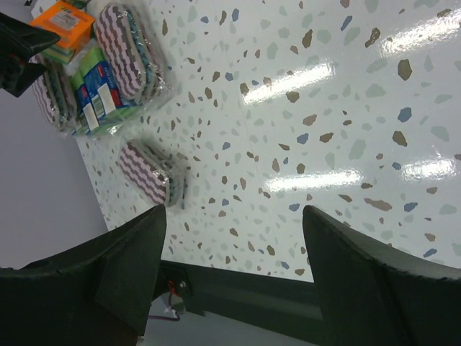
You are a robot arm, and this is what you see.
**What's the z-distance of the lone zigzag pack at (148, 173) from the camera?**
I'd say 52.0 centimeters.

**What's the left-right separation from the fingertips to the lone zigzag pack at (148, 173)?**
Maybe 15.9 centimeters left.

